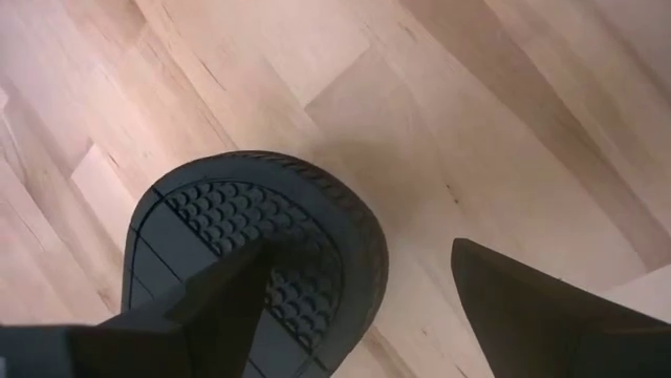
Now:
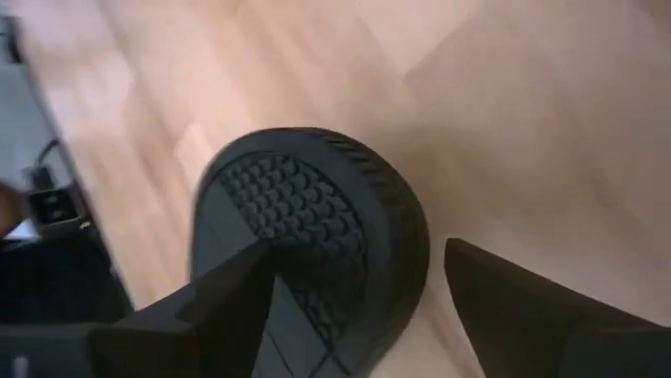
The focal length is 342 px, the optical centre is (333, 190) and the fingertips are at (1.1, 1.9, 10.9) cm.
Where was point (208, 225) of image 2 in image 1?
[151, 248]
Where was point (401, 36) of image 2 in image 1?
[300, 71]
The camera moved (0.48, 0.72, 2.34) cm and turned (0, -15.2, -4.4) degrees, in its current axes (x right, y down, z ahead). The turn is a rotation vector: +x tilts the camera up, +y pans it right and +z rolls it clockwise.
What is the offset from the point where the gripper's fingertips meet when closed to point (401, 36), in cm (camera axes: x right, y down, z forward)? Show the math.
In image 1: (300, 71)
Lens distortion: small
Without the rotation = (300, 71) rotated by (0, 15.2, 4.4) degrees = (401, 71)
Disparity in y = 71 - 36 = 35 px
Pixels from centre = 71 - 190 = -119 px
Depth = (focal length * move down - pixels from centre * move ahead) / disparity = (342 * 0.72 - (-119) * 2.34) / 35 = (246.24 - (-278.46)) / 35 = 524.7 / 35 = 15.0 cm
Right of the camera = (x - centre x) * depth / focal length = (401 - 333) * 15.0 / 342 = 3.0 cm
Down from the camera = (y - centre y) * depth / focal length = (36 - 190) * 15.0 / 342 = -6.8 cm
Offset = (right, down, depth) - fingertips = (3.0, -6.8, 15.0) - (1.1, 1.9, 10.9) = (1.9, -8.7, 4.1) cm
Is that point where the fingertips would close? no
